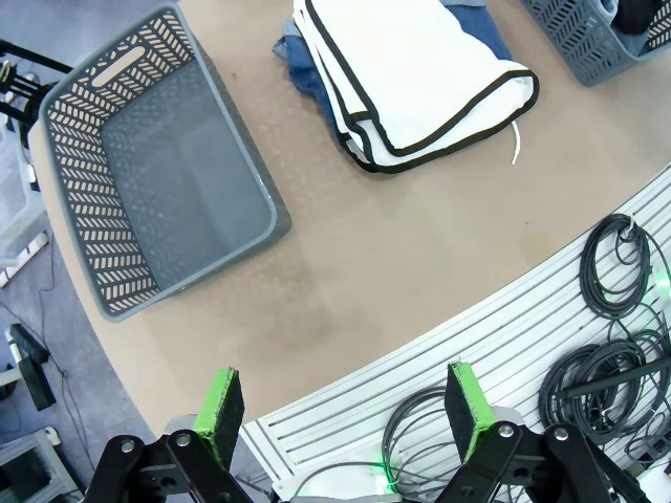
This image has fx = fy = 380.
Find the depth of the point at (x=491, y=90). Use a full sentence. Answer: Looking through the camera, the point at (x=491, y=90) is about 38.7 centimetres away.
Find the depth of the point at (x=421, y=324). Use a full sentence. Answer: Looking through the camera, the point at (x=421, y=324) is about 44.6 centimetres away.
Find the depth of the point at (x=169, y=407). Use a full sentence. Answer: Looking through the camera, the point at (x=169, y=407) is about 47.9 centimetres away.
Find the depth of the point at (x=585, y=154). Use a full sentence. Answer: Looking through the camera, the point at (x=585, y=154) is about 42.0 centimetres away.
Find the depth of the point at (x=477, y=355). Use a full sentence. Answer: Looking through the camera, the point at (x=477, y=355) is about 58.0 centimetres away.
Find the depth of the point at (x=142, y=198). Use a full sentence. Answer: Looking through the camera, the point at (x=142, y=198) is about 46.7 centimetres away.
